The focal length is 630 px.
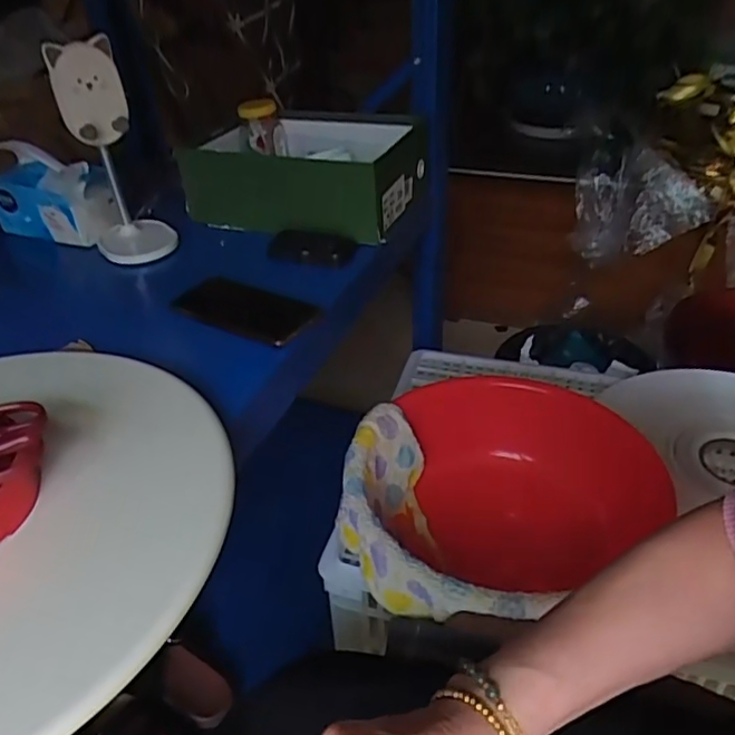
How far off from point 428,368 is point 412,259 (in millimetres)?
603

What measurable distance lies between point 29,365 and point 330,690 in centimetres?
41.2

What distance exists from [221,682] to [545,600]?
0.537m

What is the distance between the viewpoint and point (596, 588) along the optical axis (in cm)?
33.7

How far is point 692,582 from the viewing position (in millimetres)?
329

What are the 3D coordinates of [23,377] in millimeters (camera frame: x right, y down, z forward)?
(-325, 10, 590)

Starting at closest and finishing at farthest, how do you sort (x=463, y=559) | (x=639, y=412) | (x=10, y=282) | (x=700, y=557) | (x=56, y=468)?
(x=700, y=557)
(x=56, y=468)
(x=463, y=559)
(x=639, y=412)
(x=10, y=282)

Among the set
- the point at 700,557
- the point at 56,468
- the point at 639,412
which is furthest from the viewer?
the point at 639,412

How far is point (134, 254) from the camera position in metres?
0.874

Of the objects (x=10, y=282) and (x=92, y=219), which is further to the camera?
(x=10, y=282)

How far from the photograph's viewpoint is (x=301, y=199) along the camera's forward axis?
887 millimetres

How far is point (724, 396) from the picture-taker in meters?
0.872

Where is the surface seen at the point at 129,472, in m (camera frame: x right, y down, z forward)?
(-0.192, 0.085, 0.505)

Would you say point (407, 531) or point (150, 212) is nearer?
point (407, 531)

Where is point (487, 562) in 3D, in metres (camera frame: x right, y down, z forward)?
(0.133, 0.216, 0.694)

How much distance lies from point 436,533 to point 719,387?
47.2cm

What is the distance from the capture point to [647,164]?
128.5cm

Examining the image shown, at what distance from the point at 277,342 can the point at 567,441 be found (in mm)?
366

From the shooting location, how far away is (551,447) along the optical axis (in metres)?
0.766

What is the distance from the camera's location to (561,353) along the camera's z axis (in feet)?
4.100

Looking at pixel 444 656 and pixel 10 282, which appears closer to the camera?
pixel 444 656

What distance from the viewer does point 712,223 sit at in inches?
50.03

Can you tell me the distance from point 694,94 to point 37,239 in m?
1.291
